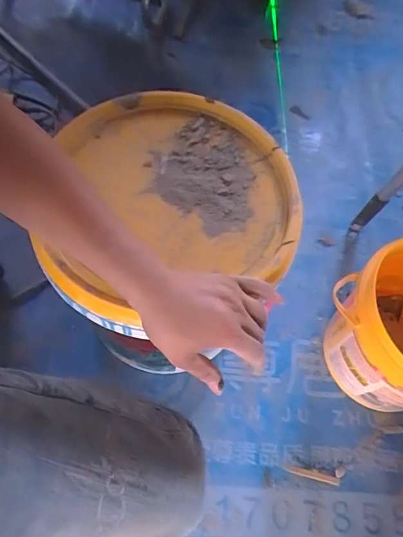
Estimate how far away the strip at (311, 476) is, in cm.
69.2
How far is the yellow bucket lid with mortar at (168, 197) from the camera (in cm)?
49.8
